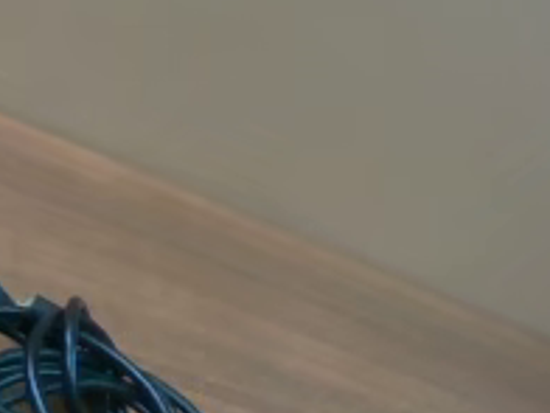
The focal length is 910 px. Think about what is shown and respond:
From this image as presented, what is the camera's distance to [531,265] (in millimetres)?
744

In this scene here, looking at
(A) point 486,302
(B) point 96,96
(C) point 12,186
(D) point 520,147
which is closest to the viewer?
(C) point 12,186

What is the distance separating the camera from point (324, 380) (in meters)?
0.519

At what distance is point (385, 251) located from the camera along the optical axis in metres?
0.713

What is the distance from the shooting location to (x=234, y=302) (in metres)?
0.543

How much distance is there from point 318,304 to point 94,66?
215mm

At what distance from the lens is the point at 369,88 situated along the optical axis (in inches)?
25.40

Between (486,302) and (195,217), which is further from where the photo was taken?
(486,302)

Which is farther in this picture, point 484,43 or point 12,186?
point 484,43

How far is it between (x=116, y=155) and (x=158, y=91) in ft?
0.181

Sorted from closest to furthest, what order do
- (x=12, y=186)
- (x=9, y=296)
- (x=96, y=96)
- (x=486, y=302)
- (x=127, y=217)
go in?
(x=9, y=296), (x=12, y=186), (x=127, y=217), (x=96, y=96), (x=486, y=302)

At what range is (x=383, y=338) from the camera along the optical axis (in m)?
0.611

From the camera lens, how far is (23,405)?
1.138 ft

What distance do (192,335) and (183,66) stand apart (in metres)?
0.207

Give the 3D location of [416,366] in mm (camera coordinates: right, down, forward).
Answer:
(88, 102, 599)

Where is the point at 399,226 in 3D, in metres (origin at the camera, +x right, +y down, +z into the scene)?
(0.090, 0.015, 0.706)

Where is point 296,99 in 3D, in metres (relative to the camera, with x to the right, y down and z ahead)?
(0.012, -0.072, 0.640)

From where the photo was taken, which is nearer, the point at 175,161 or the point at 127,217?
the point at 127,217

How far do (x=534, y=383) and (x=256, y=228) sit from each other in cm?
22.6

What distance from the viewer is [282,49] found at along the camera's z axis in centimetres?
62.0

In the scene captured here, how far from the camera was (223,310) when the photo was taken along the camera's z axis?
1.731ft

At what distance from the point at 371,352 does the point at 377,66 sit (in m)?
0.193
